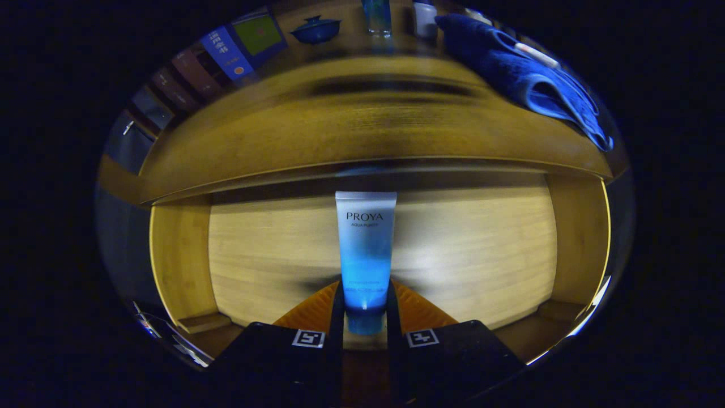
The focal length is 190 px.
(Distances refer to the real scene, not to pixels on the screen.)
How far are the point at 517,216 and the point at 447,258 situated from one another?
0.349 ft

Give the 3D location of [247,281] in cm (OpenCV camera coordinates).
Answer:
(-13.4, 9.1, 16.4)

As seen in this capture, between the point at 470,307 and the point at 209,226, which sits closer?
the point at 470,307

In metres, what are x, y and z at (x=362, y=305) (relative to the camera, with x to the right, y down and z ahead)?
(-0.003, 0.071, 0.108)

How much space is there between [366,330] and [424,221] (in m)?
0.117

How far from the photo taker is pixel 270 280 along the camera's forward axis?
0.163 meters

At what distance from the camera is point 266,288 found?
0.161 m

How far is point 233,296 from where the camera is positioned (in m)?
0.160

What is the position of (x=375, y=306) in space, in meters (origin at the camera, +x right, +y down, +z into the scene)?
(0.006, 0.072, 0.109)

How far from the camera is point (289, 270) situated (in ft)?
0.541

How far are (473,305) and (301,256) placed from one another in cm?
18.0

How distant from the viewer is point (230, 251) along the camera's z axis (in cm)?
17.4

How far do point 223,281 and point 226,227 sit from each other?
8.1cm

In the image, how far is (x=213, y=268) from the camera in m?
0.171

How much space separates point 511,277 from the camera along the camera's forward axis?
0.142 meters

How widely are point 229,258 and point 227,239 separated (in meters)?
0.026

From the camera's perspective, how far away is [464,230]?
0.155m

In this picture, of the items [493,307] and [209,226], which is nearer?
[493,307]

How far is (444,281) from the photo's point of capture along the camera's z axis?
0.484 ft

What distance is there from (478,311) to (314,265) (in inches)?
6.89
